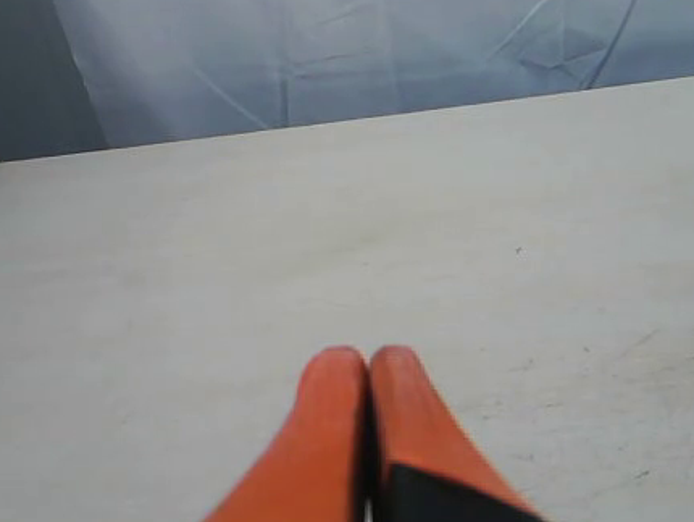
Of the two, the spot at pixel (186, 364) and the spot at pixel (202, 202), the farther is the spot at pixel (202, 202).
Measured in 3D, the distance from the spot at pixel (523, 385) to the spot at pixel (239, 299) is 178 mm.
Of the spot at pixel (578, 396) and the spot at pixel (28, 338), nearest the camera position is the spot at pixel (578, 396).
Between the spot at pixel (47, 244) and the spot at pixel (523, 385), the one that comes first in depth is the spot at pixel (523, 385).
A straight line from the spot at pixel (202, 202) to the spot at pixel (28, 338) would be 163 mm long.
By my estimate, the spot at pixel (239, 299) is 476 mm from the camera.
As the crow flies, the spot at pixel (578, 396) to the spot at pixel (186, 364) is 202 mm.
